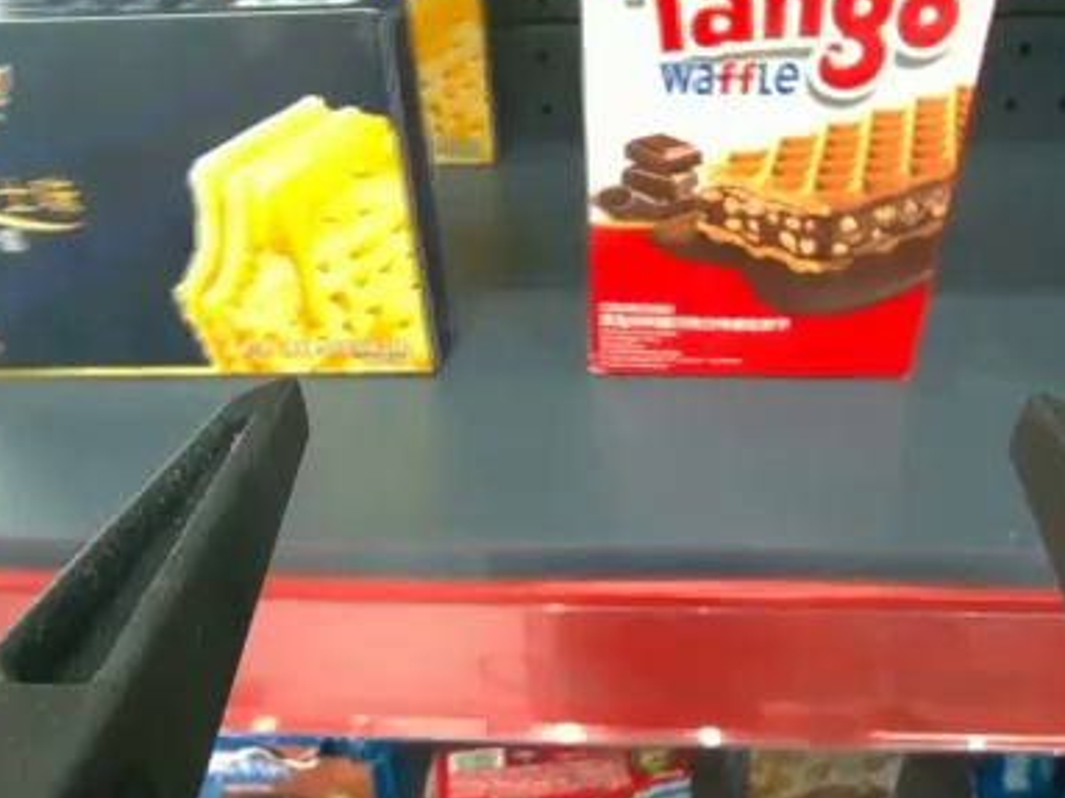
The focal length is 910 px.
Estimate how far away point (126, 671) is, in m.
0.08
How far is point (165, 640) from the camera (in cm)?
8.5
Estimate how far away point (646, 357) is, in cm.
27.5
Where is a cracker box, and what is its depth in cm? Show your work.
Pixel: (782, 70)
Opposite edges: (588, 168), (955, 168)
Size in pixels = 955 - 588 = 367 px
Real size ≈ 9.5 cm
Distance from the camera = focal length * real size / size in pixels = 910 * 9.5 / 367 = 23.6 cm
